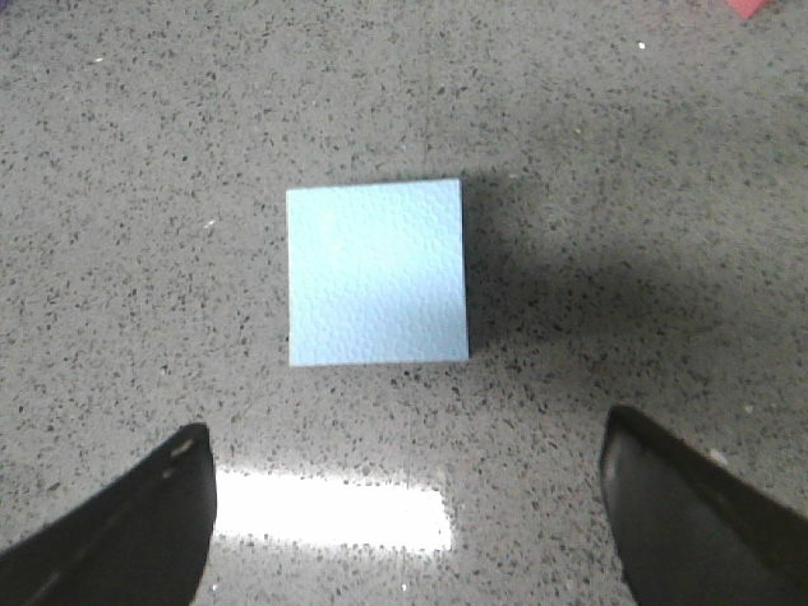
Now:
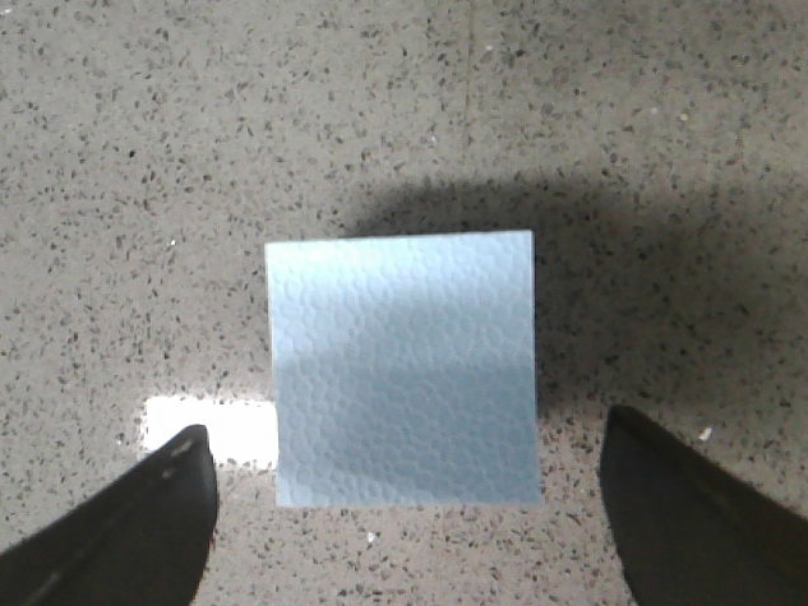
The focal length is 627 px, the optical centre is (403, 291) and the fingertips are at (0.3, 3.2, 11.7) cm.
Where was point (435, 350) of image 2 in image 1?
[397, 258]
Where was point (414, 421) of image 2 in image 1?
[383, 305]
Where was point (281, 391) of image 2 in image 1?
[294, 286]
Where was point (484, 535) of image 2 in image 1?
[441, 438]
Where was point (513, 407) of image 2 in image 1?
[448, 293]
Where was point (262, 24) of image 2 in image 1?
[283, 69]
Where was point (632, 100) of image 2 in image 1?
[542, 119]
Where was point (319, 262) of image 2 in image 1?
[321, 201]
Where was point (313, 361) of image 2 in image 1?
[316, 266]
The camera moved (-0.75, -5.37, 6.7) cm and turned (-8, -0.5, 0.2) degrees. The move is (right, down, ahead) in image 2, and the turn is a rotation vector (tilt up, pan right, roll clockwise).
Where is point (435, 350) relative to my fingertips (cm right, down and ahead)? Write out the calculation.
In image 1: (397, 258)
Lens distortion: small
Without the rotation = (397, 258) rotated by (8, 0.5, -0.2) degrees = (402, 169)
Parallax in y = 169 − 350 = -181 px
Pixels from centre = 169 − 291 = -122 px
Depth = (focal length × move down − pixels from centre × move ahead) ÷ parallax = (627 × (-5.37) − (-122) × 6.7) ÷ (-181) = (-3366.99 − (-817.4)) ÷ (-181) = -2549.59 ÷ (-181) = 14.1 cm
Right of the camera = (x − centre x) × depth ÷ focal length = (435 − 403) × 14.1 ÷ 627 = 0.7 cm
Down from the camera = (y − centre y) × depth ÷ focal length = (350 − 291) × 14.1 ÷ 627 = 1.3 cm
Offset = (right, down, depth) − fingertips = (0.7, 1.3, 14.1) − (0.3, 3.2, 11.7) = (0.4, -1.9, 2.4) cm
Would closing now pinch that exact spot? no
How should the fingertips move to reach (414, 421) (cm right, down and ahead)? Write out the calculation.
In image 1: (383, 305)
Lens distortion: small
Without the rotation = (383, 305) rotated by (8, 0.5, -0.2) degrees = (388, 217)
Parallax in y = 217 − 421 = -204 px
Pixels from centre = 217 − 291 = -74 px
Depth = (focal length × move down − pixels from centre × move ahead) ÷ parallax = (627 × (-5.37) − (-74) × 6.7) ÷ (-204) = (-3366.99 − (-495.8)) ÷ (-204) = -2871.19 ÷ (-204) = 14.1 cm
Right of the camera = (x − centre x) × depth ÷ focal length = (414 − 403) × 14.1 ÷ 627 = 0.2 cm
Down from the camera = (y − centre y) × depth ÷ focal length = (421 − 291) × 14.1 ÷ 627 = 2.9 cm
Offset = (right, down, depth) − fingertips = (0.2, 2.9, 14.1) − (0.3, 3.2, 11.7) = (-0.1, -0.3, 2.4) cm
Would closing now pinch that exact spot? no
